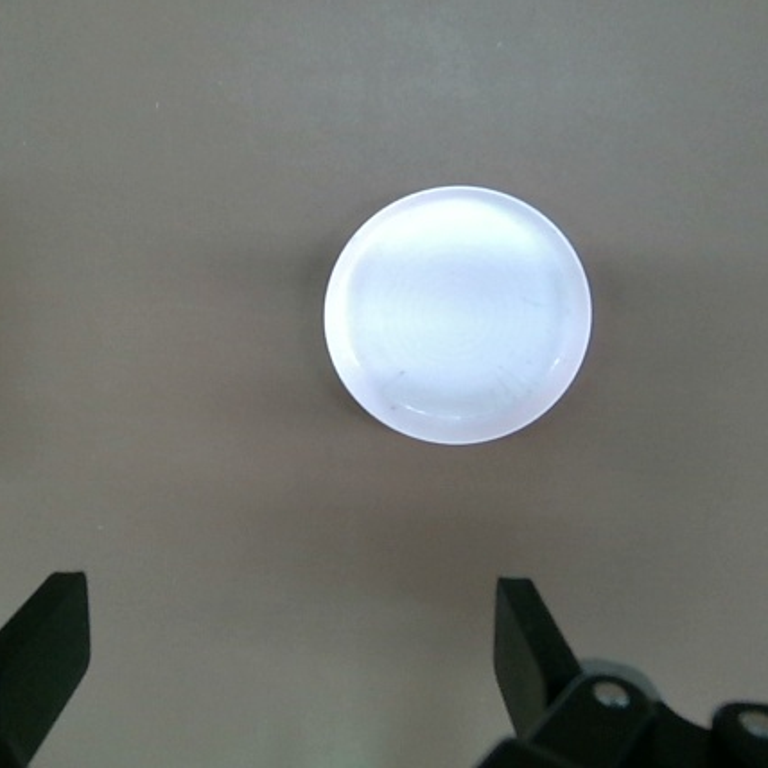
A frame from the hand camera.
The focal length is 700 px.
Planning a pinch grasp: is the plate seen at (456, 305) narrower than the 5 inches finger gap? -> nope
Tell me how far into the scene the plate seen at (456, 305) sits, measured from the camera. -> Maybe 19.6 inches.
